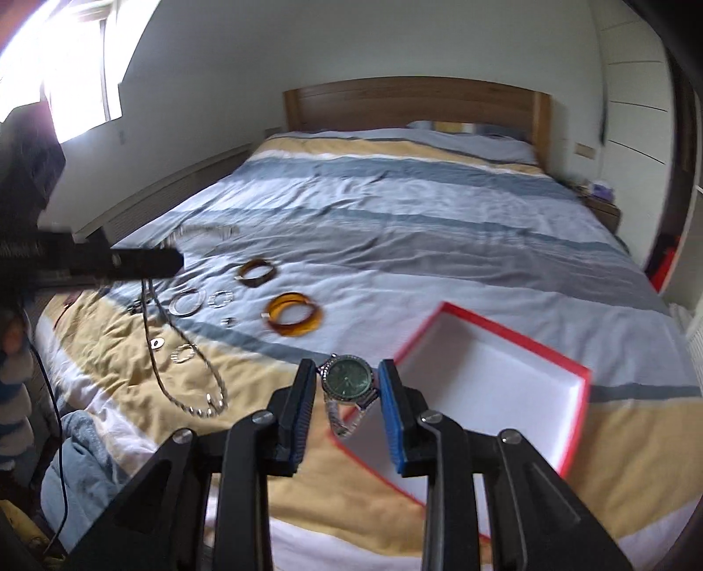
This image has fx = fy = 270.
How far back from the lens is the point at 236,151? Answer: roughly 1.855m
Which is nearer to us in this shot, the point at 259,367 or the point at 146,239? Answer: the point at 259,367
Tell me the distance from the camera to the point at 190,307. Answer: roughly 0.412m
